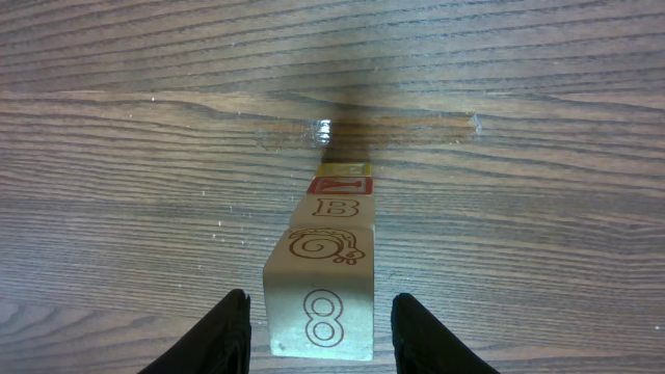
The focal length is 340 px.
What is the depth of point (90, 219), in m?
0.237
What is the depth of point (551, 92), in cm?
18.0
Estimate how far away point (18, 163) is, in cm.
23.1
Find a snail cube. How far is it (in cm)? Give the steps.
Position in the image: (319, 265)
Edges: (265, 292), (373, 292)
Apparent size = 373 - 265 = 108 px
Real size ≈ 2.9 cm
Distance = focal length × real size / apparent size = 340 × 2.9 / 108 = 9.1 cm
